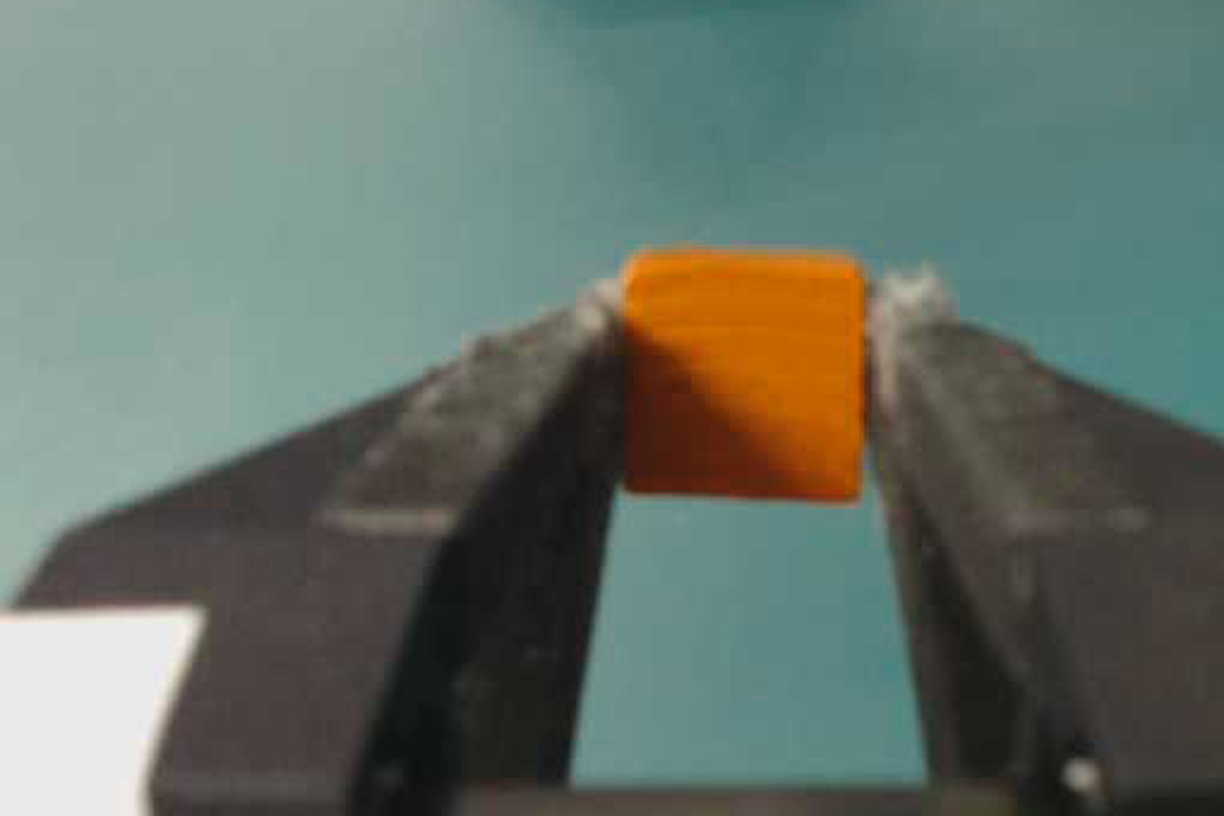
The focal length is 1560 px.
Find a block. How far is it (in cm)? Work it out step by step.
Location: (747, 375)
Endpoints: (744, 250), (744, 498)
Span in pixels = 498 - 250 = 248 px
Actual span ≈ 2.4 cm
Distance from the camera = focal length · actual span / span in pixels = 1560 · 2.4 / 248 = 15.1 cm
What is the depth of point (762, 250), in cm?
31.3
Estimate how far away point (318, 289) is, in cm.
31.6
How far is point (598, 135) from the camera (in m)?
0.328
